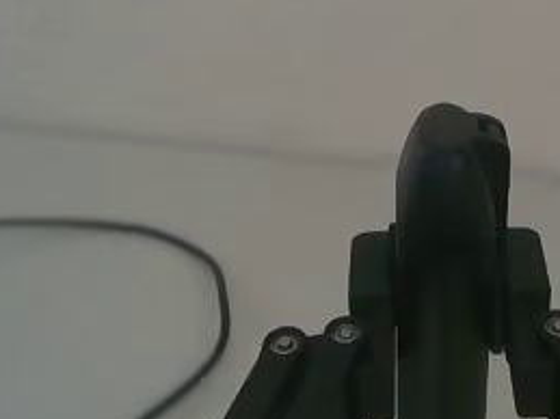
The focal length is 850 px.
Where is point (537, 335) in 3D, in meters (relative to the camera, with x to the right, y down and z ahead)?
(0.046, 0.023, 0.151)

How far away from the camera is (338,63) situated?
600 mm

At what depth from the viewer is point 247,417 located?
0.456 feet

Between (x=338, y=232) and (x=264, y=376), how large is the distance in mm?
386

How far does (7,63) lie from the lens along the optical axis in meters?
0.709

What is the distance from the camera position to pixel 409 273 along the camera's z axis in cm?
15.9

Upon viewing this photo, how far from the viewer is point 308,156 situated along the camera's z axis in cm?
63.2

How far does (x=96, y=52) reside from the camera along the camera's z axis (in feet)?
2.204

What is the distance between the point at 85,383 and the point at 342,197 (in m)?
0.209

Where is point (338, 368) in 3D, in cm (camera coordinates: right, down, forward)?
(1.0, 2.7, 14.8)

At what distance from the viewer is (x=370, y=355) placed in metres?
0.156

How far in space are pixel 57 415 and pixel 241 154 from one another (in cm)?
26.5

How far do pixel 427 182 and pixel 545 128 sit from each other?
449mm

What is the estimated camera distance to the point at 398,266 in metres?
0.161

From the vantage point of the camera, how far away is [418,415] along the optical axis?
0.543 feet

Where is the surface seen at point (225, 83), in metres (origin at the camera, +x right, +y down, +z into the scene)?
(-0.039, -0.095, 0.644)

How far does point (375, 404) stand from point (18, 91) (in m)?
0.622

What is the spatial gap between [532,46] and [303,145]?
190 mm
